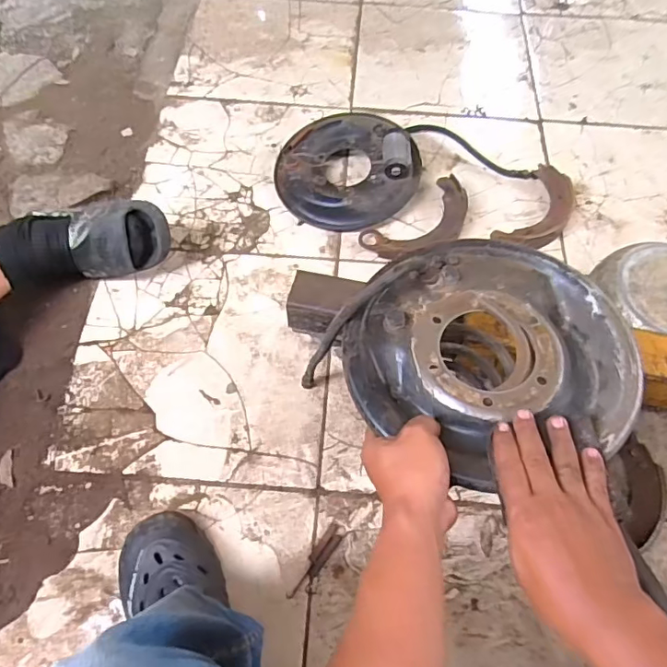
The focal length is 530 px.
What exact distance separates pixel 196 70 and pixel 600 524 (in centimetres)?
116.7

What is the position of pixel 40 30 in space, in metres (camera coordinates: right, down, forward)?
(-0.681, -0.702, 1.224)

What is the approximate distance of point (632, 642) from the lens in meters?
0.312

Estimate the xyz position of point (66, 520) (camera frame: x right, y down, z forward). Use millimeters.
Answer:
(-363, 254, 719)

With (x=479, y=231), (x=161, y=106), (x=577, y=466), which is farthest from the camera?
(x=161, y=106)

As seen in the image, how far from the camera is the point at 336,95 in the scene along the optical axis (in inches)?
44.55

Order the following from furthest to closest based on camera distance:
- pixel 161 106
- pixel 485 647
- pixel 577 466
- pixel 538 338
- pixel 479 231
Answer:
pixel 161 106 > pixel 479 231 > pixel 485 647 > pixel 538 338 > pixel 577 466

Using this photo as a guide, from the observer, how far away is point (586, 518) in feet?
1.242

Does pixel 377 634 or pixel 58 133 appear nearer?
pixel 377 634

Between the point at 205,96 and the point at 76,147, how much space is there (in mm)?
288

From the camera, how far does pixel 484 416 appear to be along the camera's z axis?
475mm

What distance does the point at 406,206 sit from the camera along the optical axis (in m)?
0.992

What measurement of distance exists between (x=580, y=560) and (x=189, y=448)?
1.827 feet

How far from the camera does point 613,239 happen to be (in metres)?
0.959

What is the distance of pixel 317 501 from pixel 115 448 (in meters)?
0.304

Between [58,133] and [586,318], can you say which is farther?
[58,133]

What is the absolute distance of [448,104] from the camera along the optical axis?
1131mm

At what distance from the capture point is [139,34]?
1.224 m

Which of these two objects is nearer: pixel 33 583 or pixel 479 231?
pixel 33 583

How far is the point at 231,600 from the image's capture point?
674mm

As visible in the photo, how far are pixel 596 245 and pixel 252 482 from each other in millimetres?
729

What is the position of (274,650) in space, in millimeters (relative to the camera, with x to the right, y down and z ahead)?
(-73, 388, 646)

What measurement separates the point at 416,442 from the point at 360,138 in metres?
0.750
